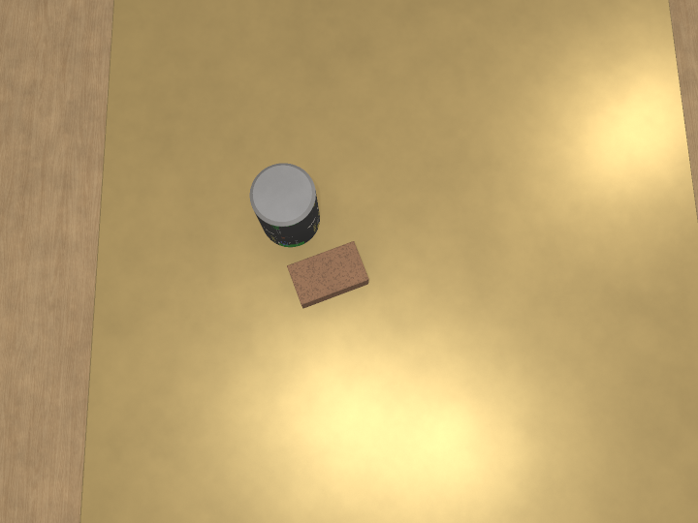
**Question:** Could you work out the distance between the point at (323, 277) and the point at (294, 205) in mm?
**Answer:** 105 mm.

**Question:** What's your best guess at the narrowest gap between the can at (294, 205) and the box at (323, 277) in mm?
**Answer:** 25 mm.

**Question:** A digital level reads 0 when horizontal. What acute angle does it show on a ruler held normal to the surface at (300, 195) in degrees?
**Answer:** 90 degrees.

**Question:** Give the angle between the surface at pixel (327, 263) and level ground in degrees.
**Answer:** 0 degrees.

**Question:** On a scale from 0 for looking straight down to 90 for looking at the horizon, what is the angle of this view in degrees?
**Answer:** 12 degrees.

